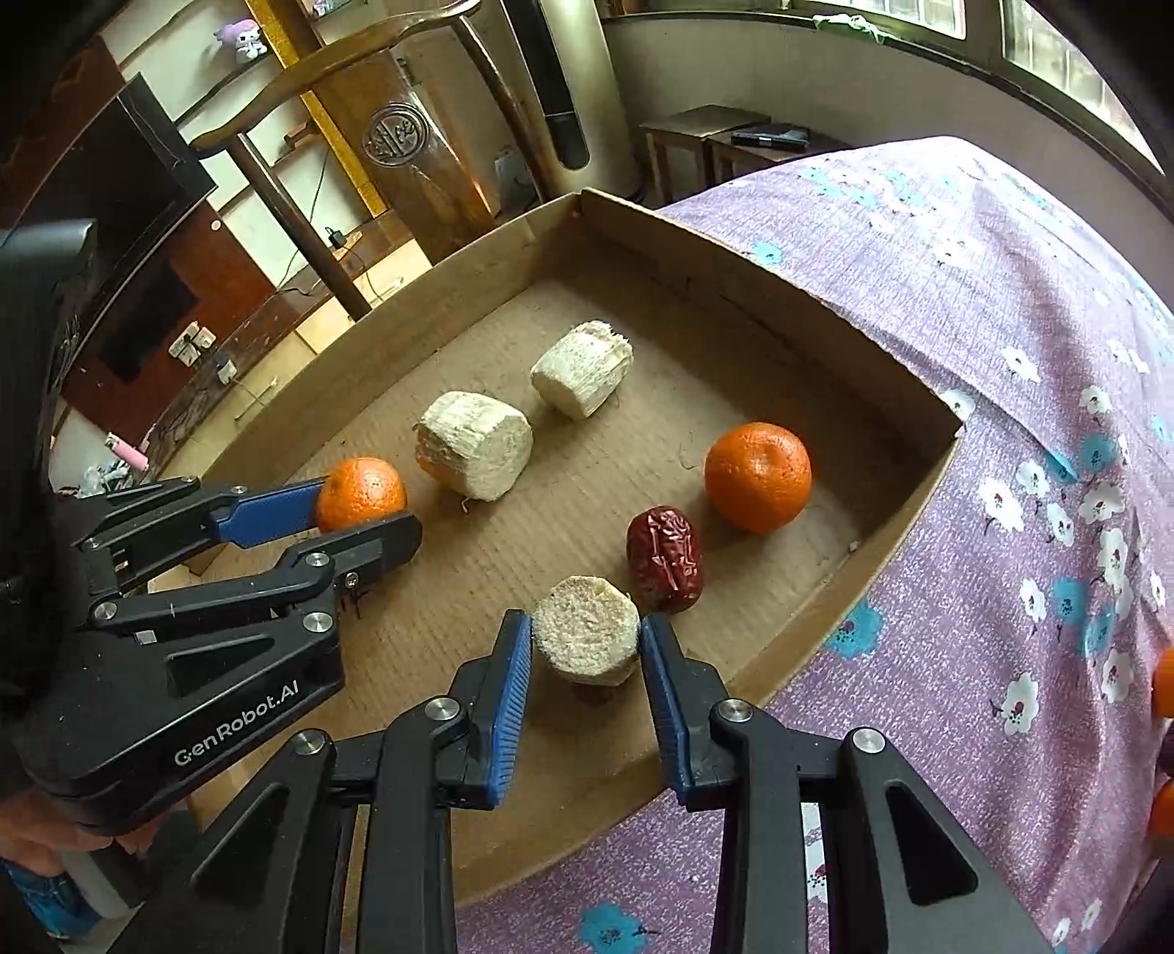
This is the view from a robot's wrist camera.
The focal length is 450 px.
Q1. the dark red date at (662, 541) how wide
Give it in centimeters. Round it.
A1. The dark red date at (662, 541): about 2 centimeters.

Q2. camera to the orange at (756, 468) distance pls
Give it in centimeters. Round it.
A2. The orange at (756, 468) sits about 12 centimeters away.

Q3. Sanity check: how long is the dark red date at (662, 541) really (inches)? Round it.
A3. Roughly 1 inch at its longest.

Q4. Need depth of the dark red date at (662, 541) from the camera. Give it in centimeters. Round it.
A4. Estimated at 12 centimeters.

